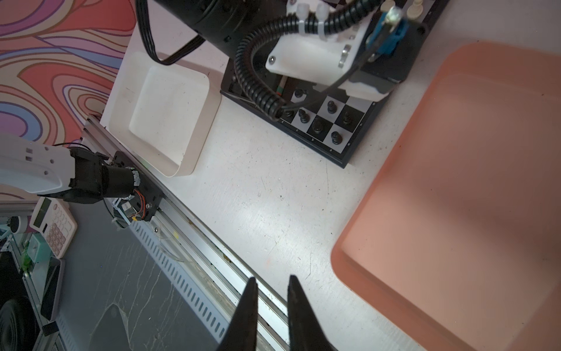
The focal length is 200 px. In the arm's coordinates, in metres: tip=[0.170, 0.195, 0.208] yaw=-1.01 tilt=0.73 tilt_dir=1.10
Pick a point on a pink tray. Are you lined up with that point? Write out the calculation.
Pink tray: pixel (455, 182)
Going straight down, the gripper lands at: (328, 233)
Gap right in the picture ~ 0.141 m
Gap up in the picture ~ 0.059 m
Picture right, in the arm's axes = (cos(yaw), sin(yaw)) = (cos(-1.01), sin(-1.01)) = (0.532, -0.847)
Picture up, in the arm's axes = (-sin(yaw), cos(yaw)) = (0.847, 0.532)
Move = gap right * picture right + gap up * picture up = 0.141 * (0.532, -0.847) + 0.059 * (0.847, 0.532) = (0.125, -0.088) m
Goal = tip + move = (0.170, 0.195) + (0.125, -0.088) = (0.295, 0.107) m
Length of the move = sqrt(0.125**2 + (-0.088)**2) = 0.153 m
Lined up (within 0.02 m)? 0.153 >= 0.02, so no
